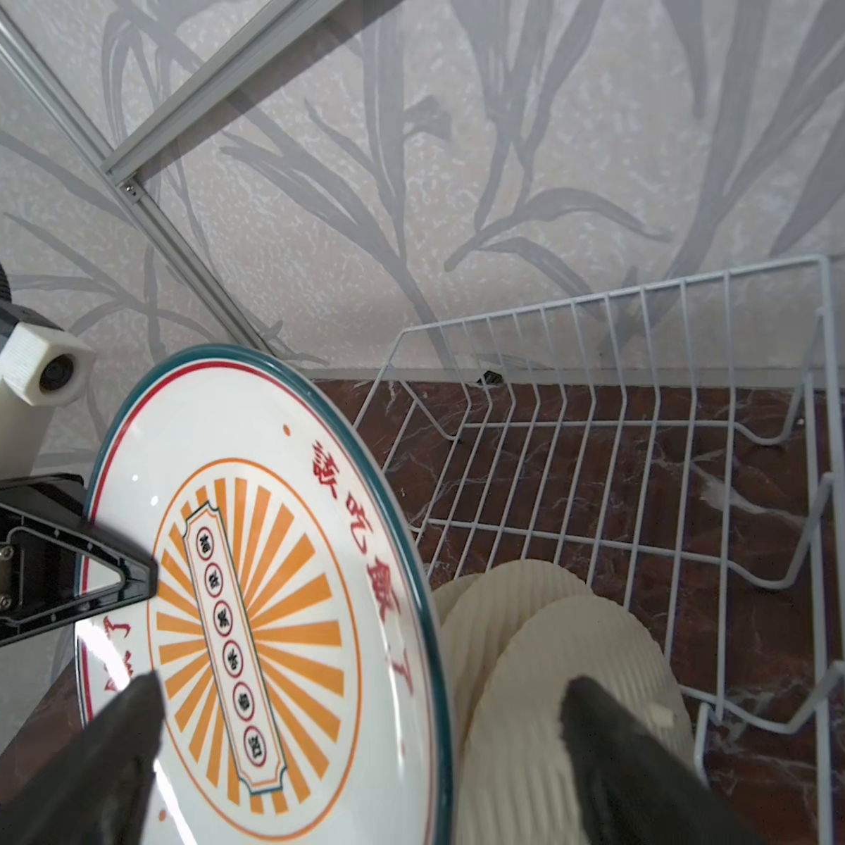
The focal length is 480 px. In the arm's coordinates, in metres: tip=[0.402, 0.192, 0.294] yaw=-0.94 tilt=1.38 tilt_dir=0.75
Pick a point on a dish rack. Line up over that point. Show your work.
Dish rack: pixel (591, 441)
Where the gripper would land: (424, 747)
Error right in the picture ≈ 0.087 m
Error up in the picture ≈ 0.292 m
Picture right, in the arm's axes = (cos(yaw), sin(yaw)) = (cos(-0.94), sin(-0.94)) = (0.590, -0.808)
Picture up, in the arm's axes = (-sin(yaw), cos(yaw)) = (0.808, 0.590)
Move = error right × picture right + error up × picture up = 0.087 × (0.590, -0.808) + 0.292 × (0.808, 0.590) = (0.287, 0.102) m
Goal = tip + move = (0.402, 0.192) + (0.287, 0.102) = (0.689, 0.294) m
Distance to move = √(0.287² + 0.102²) = 0.305 m
Lined up before moving (within 0.02 m)? 0.305 ≥ 0.02, so no
